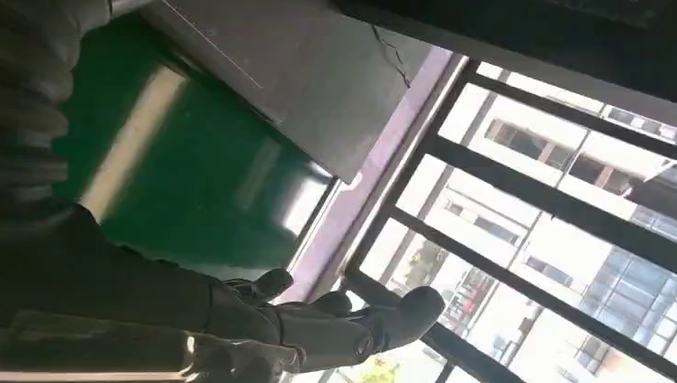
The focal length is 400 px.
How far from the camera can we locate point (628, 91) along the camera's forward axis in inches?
12.19

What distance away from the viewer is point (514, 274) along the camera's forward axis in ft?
8.546

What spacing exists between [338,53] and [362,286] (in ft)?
8.379

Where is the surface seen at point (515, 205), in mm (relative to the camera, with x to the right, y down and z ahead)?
(1197, 93, 2670)

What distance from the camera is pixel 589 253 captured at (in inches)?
97.28

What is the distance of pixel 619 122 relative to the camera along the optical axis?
2469 millimetres

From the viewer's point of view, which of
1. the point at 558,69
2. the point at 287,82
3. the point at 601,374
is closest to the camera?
the point at 558,69

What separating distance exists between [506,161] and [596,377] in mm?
1421

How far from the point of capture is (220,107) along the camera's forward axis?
0.437 m

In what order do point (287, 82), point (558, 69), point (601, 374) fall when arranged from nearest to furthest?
point (558, 69)
point (287, 82)
point (601, 374)

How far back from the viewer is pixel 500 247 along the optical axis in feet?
8.773

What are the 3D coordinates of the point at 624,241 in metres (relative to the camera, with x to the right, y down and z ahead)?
(1.741, 0.307, 2.385)

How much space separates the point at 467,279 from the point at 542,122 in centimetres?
116.7

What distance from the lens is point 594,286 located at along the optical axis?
2.426 meters

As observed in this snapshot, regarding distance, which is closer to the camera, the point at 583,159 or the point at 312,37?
the point at 312,37

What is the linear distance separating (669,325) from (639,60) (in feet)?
8.807

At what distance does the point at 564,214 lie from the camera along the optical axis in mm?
2538

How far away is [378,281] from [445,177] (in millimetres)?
902

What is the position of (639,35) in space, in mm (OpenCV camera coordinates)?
(236, -123, 311)

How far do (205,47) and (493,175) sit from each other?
2621mm

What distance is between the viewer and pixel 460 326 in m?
2.674

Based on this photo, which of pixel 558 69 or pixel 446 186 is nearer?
pixel 558 69

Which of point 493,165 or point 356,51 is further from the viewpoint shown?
point 493,165
